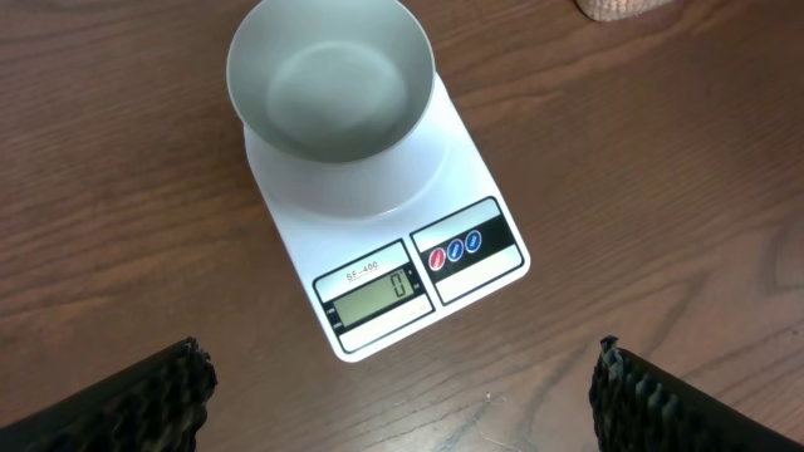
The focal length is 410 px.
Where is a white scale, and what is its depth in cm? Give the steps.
Pixel: (406, 245)
Edges: (288, 251), (481, 160)
Size in the image = √((481 − 288)² + (251 − 160)²) = 213 px
Actual size ≈ 15.0 cm
Depth = focal length × actual size / size in the image = 410 × 15.0 / 213 = 28.9 cm
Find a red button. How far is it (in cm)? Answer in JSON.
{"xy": [440, 255], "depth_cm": 28.5}
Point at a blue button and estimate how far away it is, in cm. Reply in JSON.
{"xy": [472, 237], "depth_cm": 28.9}
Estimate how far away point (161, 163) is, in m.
0.301
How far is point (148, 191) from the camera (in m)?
0.297
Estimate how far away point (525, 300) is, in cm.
30.3
